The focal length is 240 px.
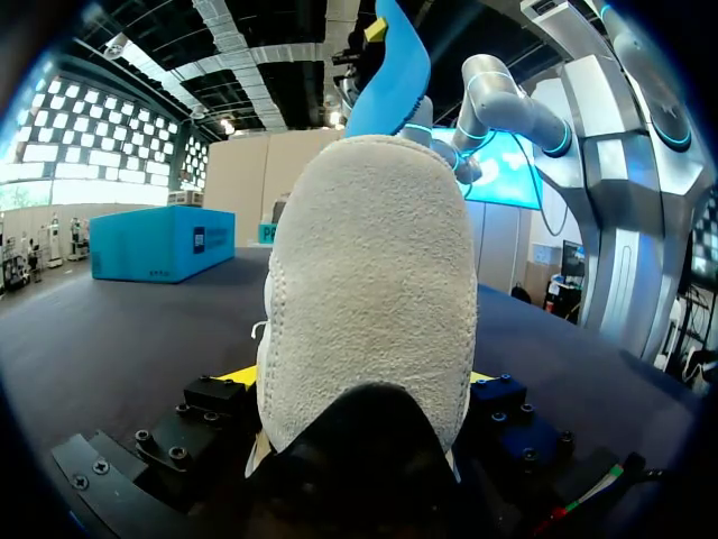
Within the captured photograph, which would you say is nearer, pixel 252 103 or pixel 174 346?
pixel 174 346

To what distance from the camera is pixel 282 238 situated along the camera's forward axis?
0.063 meters

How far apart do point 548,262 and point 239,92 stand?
698.2 centimetres

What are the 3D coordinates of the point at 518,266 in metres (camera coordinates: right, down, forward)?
(2.006, -0.106, 2.449)

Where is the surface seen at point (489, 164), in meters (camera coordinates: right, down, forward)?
(1.073, -0.895, 1.551)

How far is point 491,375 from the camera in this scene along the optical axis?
0.157 m

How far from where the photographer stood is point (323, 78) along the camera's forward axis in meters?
3.991

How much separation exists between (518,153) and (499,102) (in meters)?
1.588

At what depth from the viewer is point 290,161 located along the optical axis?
220.9cm

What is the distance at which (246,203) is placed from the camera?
230.8 centimetres

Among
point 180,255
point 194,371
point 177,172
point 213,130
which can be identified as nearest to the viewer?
point 194,371

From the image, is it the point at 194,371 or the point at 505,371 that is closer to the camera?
the point at 194,371

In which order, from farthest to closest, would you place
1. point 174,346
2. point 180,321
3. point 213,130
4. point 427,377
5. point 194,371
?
1. point 213,130
2. point 180,321
3. point 174,346
4. point 194,371
5. point 427,377

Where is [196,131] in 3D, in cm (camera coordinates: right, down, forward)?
(-473.9, -424.1, 486.8)

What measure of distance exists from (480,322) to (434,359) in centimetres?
26.5

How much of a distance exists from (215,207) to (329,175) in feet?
9.369

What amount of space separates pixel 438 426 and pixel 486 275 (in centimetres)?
276.1

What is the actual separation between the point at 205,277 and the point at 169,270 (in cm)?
8.1

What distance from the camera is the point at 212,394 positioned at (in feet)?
0.195

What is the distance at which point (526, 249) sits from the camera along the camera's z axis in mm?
2429

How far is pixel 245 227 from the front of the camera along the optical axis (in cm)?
235.9

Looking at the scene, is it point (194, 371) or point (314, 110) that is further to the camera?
point (314, 110)

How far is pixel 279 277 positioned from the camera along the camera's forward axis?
2.40 inches
